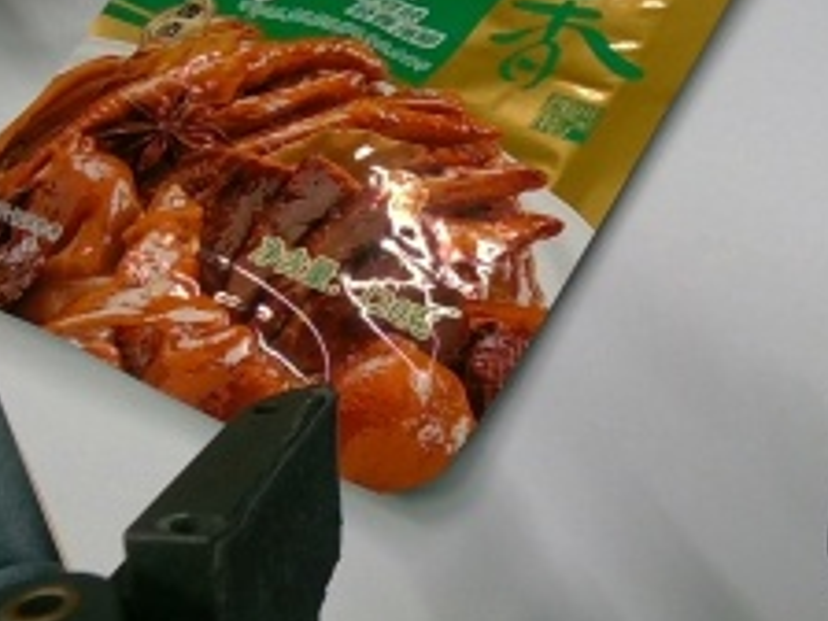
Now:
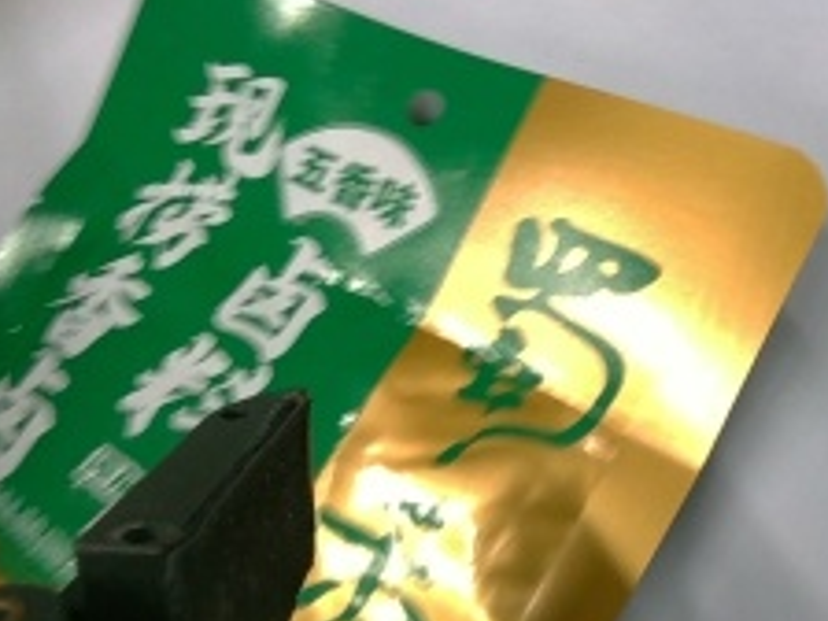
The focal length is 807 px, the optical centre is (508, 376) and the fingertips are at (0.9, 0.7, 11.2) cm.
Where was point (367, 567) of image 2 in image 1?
[554, 17]
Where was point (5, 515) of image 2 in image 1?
[272, 16]
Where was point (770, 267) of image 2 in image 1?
out of view
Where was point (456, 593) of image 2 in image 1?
[619, 16]
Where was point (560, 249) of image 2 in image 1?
out of view
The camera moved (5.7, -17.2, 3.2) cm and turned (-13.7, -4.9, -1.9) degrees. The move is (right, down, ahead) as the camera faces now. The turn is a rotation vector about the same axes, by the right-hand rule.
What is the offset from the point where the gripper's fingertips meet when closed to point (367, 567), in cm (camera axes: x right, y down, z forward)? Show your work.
In image 1: (554, 17)
Lens distortion: small
With the camera's turn undone = (554, 17) rotated by (13.7, 4.9, 1.9) degrees = (654, -249)
Shift in y = -249 - 567 = -816 px
Pixels from centre = -249 - 376 = -625 px
Depth = (focal length × move down - pixels from centre × move ahead) / shift = (807 × (-17.2) - (-625) × 3.2) / (-816) = (-13880.4 - (-2000)) / (-816) = -11880.4 / (-816) = 14.6 cm
Right of the camera = (x - centre x) × depth / focal length = (367 - 508) × 14.6 / 807 = -2.6 cm
Down from the camera = (y - centre y) × depth / focal length = (567 - 376) × 14.6 / 807 = 3.5 cm
From the fingertips = (right, down, depth) - fingertips = (-2.6, 3.5, 14.6) - (0.9, 0.7, 11.2) = (-3.5, 2.8, 3.4) cm
Between the fingers? no
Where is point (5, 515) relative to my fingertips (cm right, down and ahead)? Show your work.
In image 1: (272, 16)
Lens distortion: small
With the camera's turn undone = (272, 16) rotated by (13.7, 4.9, 1.9) degrees = (332, -245)
Shift in y = -245 - 515 = -760 px
Pixels from centre = -245 - 376 = -621 px
Depth = (focal length × move down - pixels from centre × move ahead) / shift = (807 × (-17.2) - (-621) × 3.2) / (-760) = (-13880.4 - (-1987.2)) / (-760) = -11893.2 / (-760) = 15.6 cm
Right of the camera = (x - centre x) × depth / focal length = (5 - 508) × 15.6 / 807 = -9.7 cm
Down from the camera = (y - centre y) × depth / focal length = (515 - 376) × 15.6 / 807 = 2.7 cm
From the fingertips = (right, down, depth) - fingertips = (-9.7, 2.7, 15.6) - (0.9, 0.7, 11.2) = (-10.6, 2.0, 4.4) cm
Between the fingers? no
